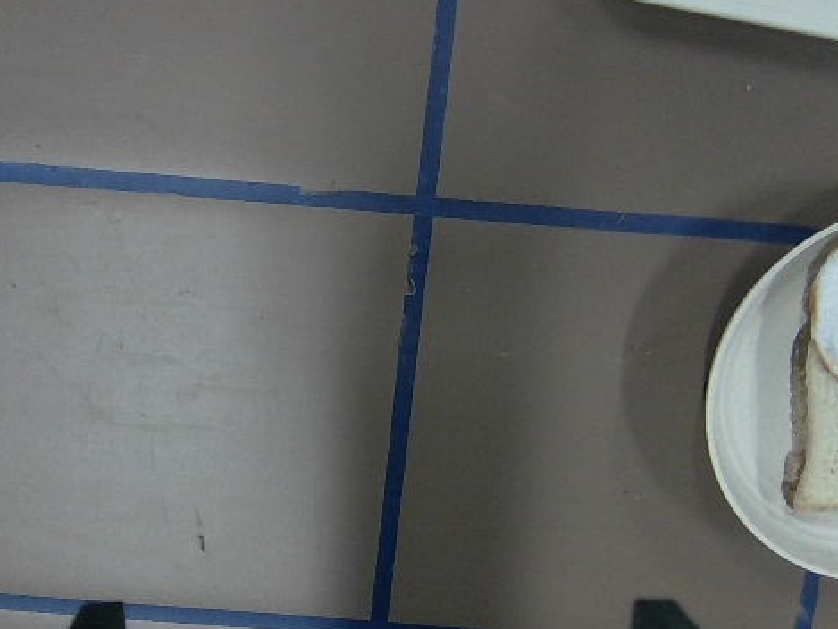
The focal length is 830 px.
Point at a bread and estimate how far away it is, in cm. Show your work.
Pixel: (831, 358)
Edge pixels: (828, 252), (828, 508)
Apparent size = 508 - 252 = 256 px
Actual size ≈ 13.6 cm
Distance = focal length · actual size / apparent size = 830 · 13.6 / 256 = 44.1 cm
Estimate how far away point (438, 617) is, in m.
0.47
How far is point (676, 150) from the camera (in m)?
0.42
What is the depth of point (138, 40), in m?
0.41
